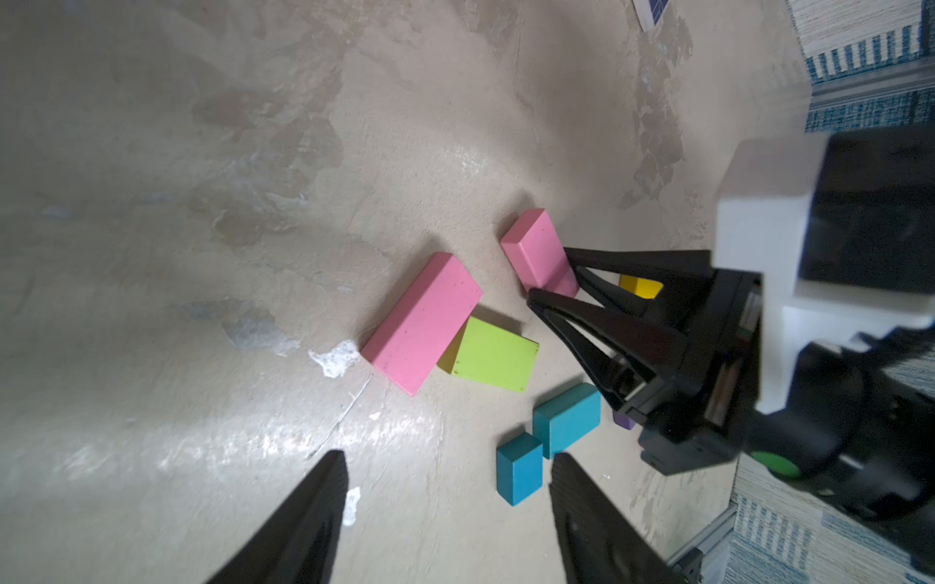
In this image, the depth of the lime green block at pixel (x=488, y=355) is roughly 169 mm.
The pink block at pixel (x=404, y=349) is approximately 30 mm in width.
At full length, the pink block at pixel (x=404, y=349) measures close to 57 mm.
